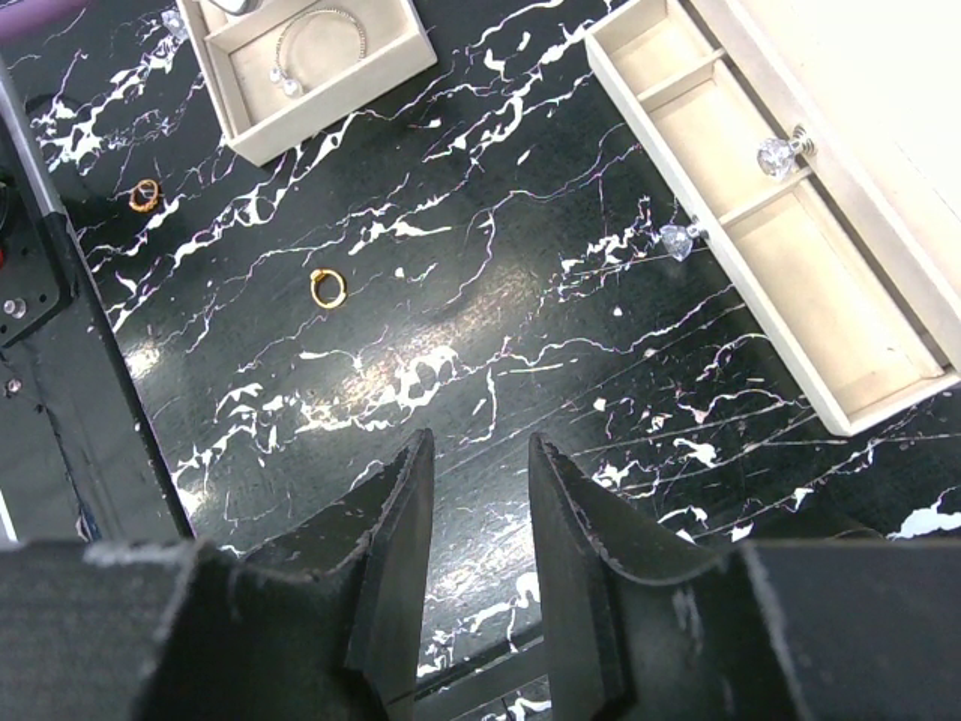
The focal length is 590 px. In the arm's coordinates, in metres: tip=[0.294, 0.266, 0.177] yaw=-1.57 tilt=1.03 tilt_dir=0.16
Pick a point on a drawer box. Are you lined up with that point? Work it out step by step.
Drawer box: at (862, 359)
Spot straight below the gripper: (563, 445)
Error right in the picture ≈ 0.140 m
Error up in the picture ≈ 0.038 m
Picture right, in the arm's axes = (cos(yaw), sin(yaw)) = (cos(-1.57), sin(-1.57)) = (0.001, -1.000)
Picture up, in the arm's axes = (-sin(yaw), cos(yaw)) = (1.000, 0.001)
Move = error right × picture right + error up × picture up = 0.140 × (0.001, -1.000) + 0.038 × (1.000, 0.001) = (0.038, -0.140) m
Target = tip + move = (0.294, 0.266) + (0.038, -0.140) = (0.332, 0.126) m
Distance to move = √(0.038² + (-0.140)²) = 0.145 m
Lined up (within 0.02 m)? 0.145 ≥ 0.02, so no
